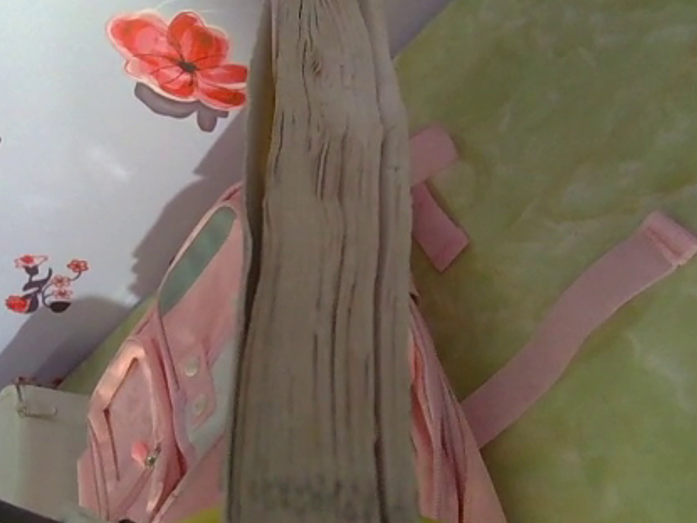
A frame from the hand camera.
The point at (434, 152) lies at roughly 41.2 cm from the camera.
The range from the camera to the point at (506, 152) is 37.4 cm.
The camera sees the point at (647, 200) at a depth of 30.7 cm.
In the depth comparison of the point at (51, 456) and the point at (551, 221), the closer one is the point at (551, 221).
Weighing the point at (99, 61) against the point at (640, 56) for camera distance, the nearer is the point at (640, 56).
The distance from the point at (647, 200) to the point at (506, 152) is 8.9 cm.
The point at (99, 61) lies at a distance from the point at (640, 56) of about 34.3 cm.
